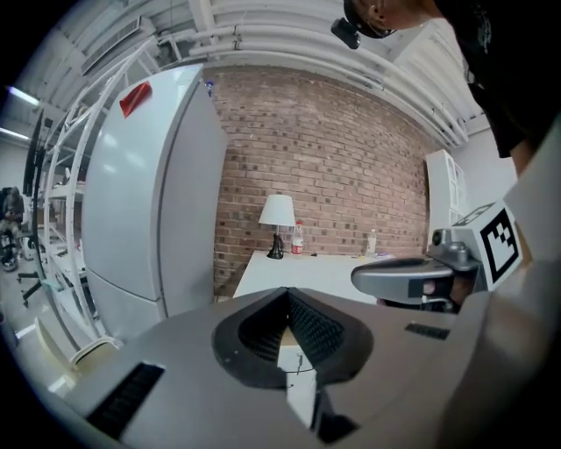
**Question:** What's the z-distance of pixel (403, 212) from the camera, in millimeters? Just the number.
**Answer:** 1024

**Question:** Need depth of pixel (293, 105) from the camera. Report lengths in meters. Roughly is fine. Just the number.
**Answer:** 0.89

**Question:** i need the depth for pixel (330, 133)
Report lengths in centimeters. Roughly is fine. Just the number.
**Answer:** 92

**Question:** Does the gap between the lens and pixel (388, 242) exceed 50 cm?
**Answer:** yes

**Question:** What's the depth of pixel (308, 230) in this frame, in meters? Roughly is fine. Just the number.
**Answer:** 0.93

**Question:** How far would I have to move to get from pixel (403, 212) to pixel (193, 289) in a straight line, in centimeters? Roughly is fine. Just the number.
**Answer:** 174

